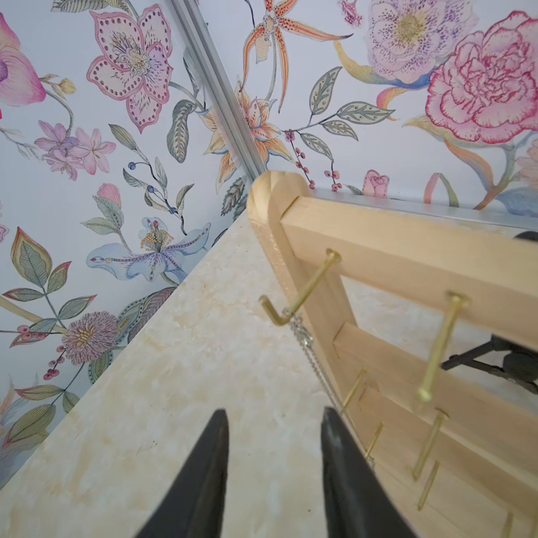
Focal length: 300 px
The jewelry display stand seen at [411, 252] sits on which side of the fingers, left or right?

right

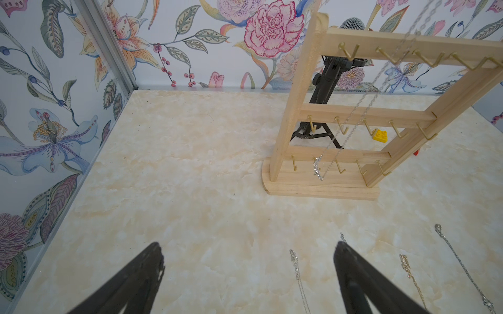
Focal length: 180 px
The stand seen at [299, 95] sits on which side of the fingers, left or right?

right

